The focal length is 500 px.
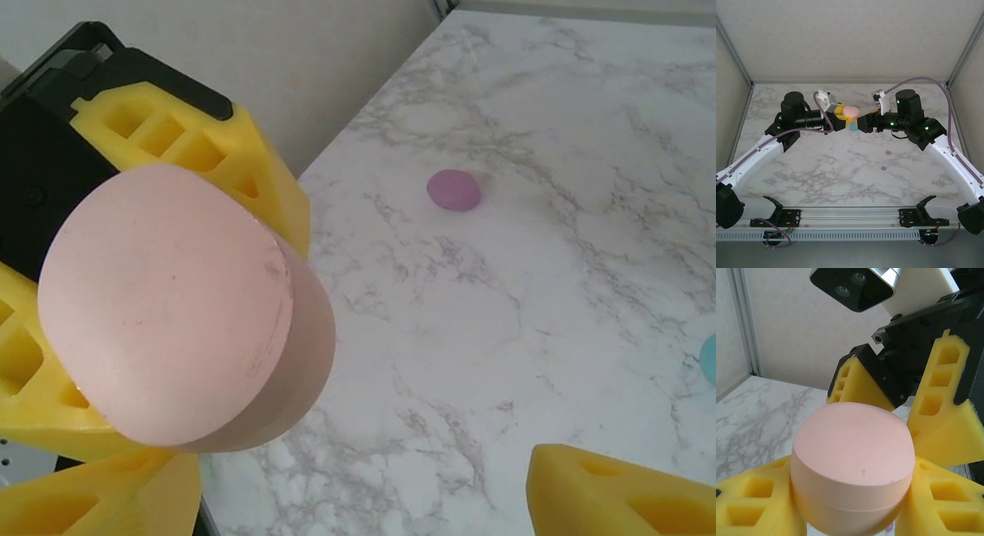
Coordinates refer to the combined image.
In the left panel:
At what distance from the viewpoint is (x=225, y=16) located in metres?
0.650

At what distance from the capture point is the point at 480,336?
17.72 inches

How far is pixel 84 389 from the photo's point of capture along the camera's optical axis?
0.262 feet

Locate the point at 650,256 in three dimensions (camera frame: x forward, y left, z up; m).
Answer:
(0.407, -0.242, 0.009)

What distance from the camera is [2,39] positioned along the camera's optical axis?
52.9 cm

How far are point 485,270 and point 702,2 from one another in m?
0.372

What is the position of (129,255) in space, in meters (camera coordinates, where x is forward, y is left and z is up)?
(0.084, 0.039, 0.002)

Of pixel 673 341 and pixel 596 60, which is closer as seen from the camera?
pixel 673 341

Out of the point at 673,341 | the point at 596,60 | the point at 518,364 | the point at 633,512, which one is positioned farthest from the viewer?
the point at 596,60

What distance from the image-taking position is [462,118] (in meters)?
0.622

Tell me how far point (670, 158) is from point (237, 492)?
521 mm

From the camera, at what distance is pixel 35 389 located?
0.301ft

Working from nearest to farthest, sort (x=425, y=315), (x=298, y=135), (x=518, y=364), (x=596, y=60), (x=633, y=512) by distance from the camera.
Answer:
(x=633, y=512), (x=518, y=364), (x=425, y=315), (x=596, y=60), (x=298, y=135)

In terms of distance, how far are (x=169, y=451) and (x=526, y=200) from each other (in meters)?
0.477

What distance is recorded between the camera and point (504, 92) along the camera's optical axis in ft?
1.998

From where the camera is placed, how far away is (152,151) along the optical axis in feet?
0.376

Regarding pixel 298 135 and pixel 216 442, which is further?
pixel 298 135

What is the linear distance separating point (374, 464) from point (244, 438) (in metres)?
0.390

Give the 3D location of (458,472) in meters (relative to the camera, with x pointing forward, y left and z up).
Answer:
(0.395, -0.081, -0.164)

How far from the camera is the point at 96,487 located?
0.072 m

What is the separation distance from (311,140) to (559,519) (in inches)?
30.44

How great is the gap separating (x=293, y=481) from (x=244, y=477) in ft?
0.212

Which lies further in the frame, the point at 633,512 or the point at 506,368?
the point at 506,368
